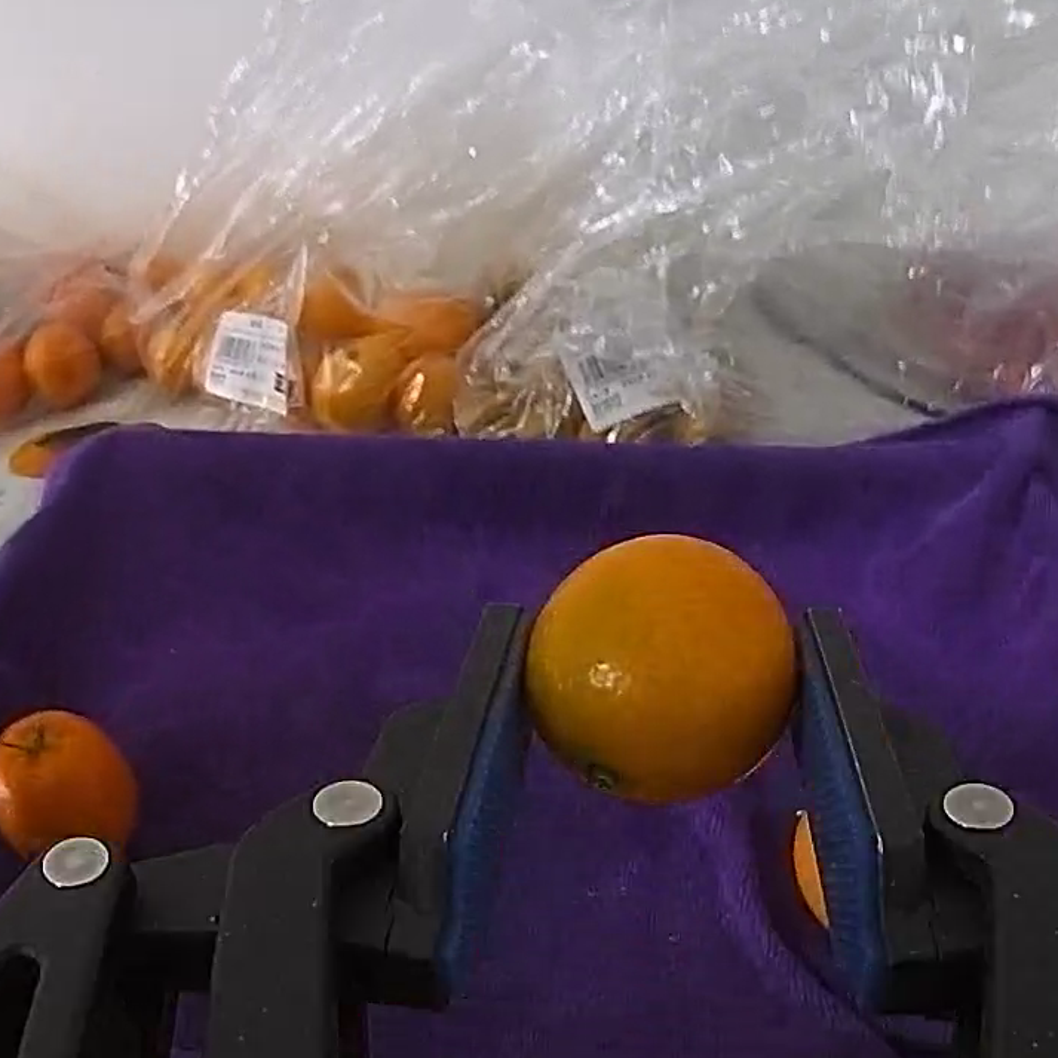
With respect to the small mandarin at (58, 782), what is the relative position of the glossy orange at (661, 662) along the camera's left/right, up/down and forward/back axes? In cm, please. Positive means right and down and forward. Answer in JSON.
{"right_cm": 14.5, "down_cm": -6.2, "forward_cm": -7.0}
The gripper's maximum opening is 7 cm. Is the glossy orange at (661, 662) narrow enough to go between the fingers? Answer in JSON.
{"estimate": true}
